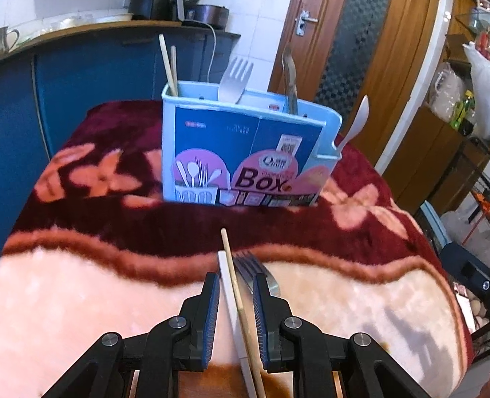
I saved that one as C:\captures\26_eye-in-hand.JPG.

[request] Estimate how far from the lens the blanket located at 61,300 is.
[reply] About 4.7 inches from the camera.
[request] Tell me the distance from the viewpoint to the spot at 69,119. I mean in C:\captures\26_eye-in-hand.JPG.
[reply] Around 17.4 inches.
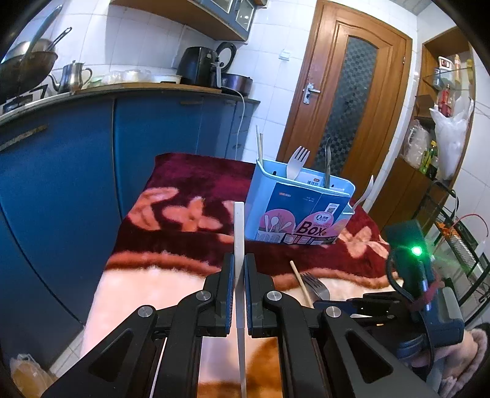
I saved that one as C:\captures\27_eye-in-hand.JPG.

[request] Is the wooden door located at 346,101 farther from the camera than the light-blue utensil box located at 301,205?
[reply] yes
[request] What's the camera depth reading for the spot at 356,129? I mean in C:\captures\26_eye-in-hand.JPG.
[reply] Maybe 8.0 inches.
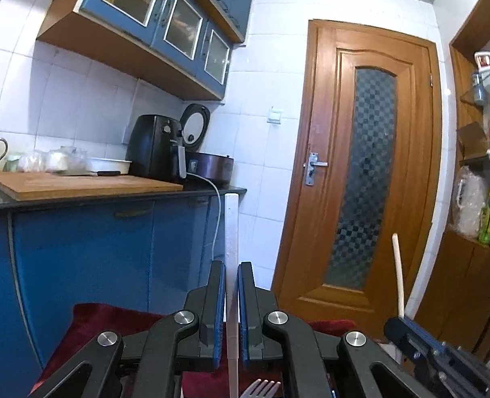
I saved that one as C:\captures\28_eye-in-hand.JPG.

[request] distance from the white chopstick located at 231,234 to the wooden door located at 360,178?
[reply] approx 52.0 inches
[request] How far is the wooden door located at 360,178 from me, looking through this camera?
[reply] It's roughly 50.0 inches from the lens.
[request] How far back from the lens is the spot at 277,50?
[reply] It's 54.2 inches away.
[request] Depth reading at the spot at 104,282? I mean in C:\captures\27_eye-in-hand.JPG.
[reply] It's about 6.7 inches away.
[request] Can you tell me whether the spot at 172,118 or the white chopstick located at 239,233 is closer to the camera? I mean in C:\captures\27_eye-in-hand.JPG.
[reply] The white chopstick located at 239,233, I think.
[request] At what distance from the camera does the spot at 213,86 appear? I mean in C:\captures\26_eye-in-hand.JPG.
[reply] Estimated at 8.3 inches.
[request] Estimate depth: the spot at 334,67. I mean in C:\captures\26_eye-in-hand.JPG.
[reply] About 44.6 inches.
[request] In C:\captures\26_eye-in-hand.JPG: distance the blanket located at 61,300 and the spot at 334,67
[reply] Close to 59.7 inches.
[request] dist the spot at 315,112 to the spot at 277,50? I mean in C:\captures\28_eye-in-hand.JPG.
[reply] Around 19.5 inches, point to point.
